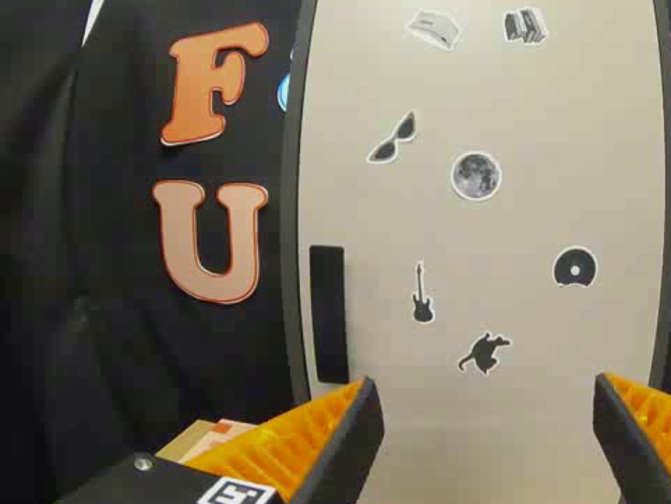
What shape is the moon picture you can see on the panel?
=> The moon picture is round.
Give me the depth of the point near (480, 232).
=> 36.2 cm
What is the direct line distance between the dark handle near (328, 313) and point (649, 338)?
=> 29.0 cm
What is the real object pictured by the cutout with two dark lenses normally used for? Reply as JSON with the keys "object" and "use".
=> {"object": "sunglasses", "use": "shielding the eyes from bright sunlight"}
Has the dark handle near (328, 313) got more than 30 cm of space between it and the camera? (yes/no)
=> yes
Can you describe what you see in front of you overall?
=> A pale beige panel with a dark edge fills much of the view, with several mostly black and grey cutouts scattered over it. To its left, large orange and pinkish letters hang on dark material. Your gripper's orange-padded fingers show along the bottom.
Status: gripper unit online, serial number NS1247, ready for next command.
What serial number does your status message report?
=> NS1247
